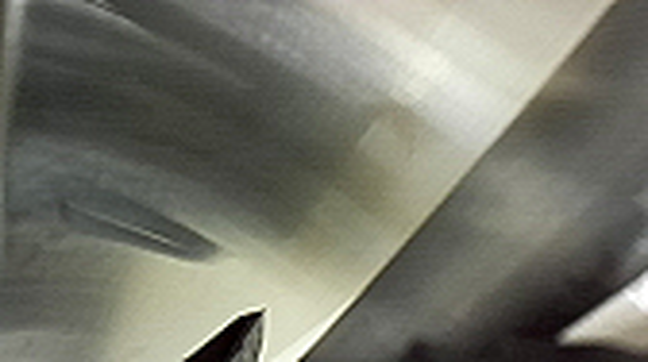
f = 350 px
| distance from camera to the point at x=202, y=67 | 14 centimeters |
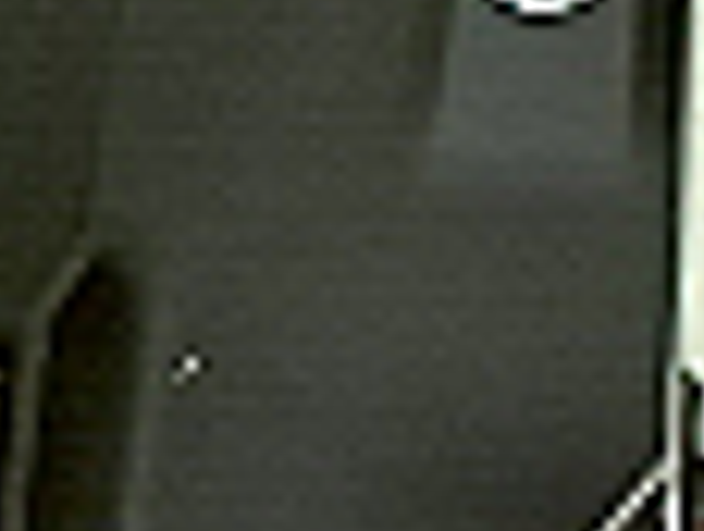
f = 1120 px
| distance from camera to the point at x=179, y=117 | 46 centimeters |
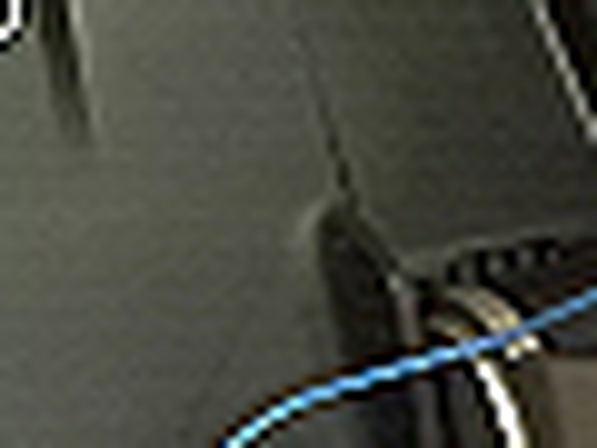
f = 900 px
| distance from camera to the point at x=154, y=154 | 45 centimeters |
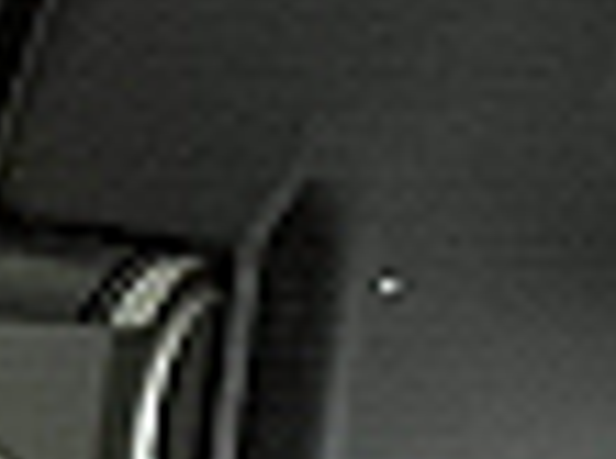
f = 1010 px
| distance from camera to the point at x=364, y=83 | 46 centimeters |
